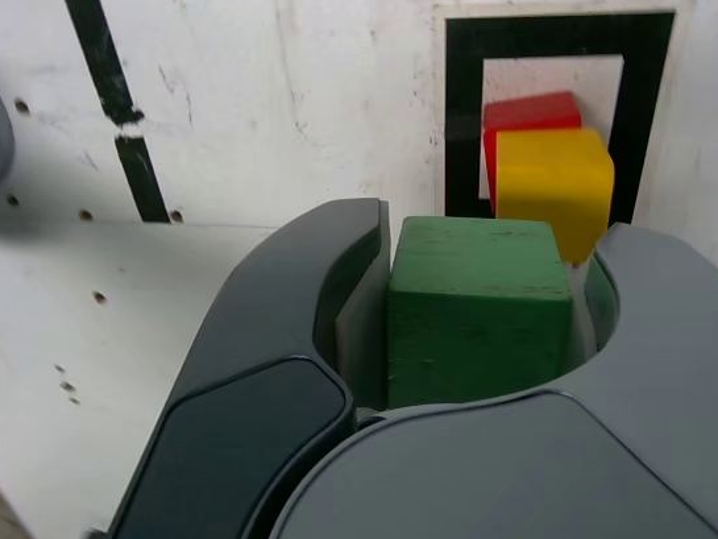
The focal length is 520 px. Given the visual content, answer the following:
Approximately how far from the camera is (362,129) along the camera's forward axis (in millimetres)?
263

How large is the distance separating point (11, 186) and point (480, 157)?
0.29 meters

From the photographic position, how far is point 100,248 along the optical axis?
0.34 metres

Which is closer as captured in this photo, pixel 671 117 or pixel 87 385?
pixel 671 117

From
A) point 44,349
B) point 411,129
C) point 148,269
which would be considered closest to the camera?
point 411,129

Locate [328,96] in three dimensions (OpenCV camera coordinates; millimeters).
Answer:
(-15, -86, 257)

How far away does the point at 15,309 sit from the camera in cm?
38.8

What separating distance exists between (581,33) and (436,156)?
8.4cm

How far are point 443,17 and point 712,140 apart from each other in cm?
13.6

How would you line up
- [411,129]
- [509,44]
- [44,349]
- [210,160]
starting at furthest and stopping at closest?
[44,349], [210,160], [411,129], [509,44]

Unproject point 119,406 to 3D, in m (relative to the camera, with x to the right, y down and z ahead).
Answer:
(-0.198, 0.113, 0.428)

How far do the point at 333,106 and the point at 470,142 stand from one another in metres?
0.07

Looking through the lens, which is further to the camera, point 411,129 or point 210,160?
point 210,160

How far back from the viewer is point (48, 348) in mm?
405

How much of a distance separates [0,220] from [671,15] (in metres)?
0.40

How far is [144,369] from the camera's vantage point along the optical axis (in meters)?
0.40

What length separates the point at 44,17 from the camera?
0.864 feet

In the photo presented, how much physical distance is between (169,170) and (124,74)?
55 mm

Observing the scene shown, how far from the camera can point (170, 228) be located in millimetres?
321

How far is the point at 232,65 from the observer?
258 mm

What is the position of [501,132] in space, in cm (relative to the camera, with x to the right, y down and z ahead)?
(5.9, -5.6, 21.0)

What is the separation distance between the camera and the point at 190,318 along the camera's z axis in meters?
0.36
